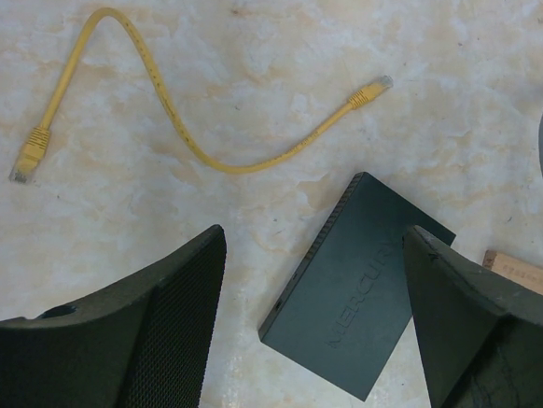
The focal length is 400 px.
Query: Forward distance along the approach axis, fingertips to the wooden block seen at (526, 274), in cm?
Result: 9.6
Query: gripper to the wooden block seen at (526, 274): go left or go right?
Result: right
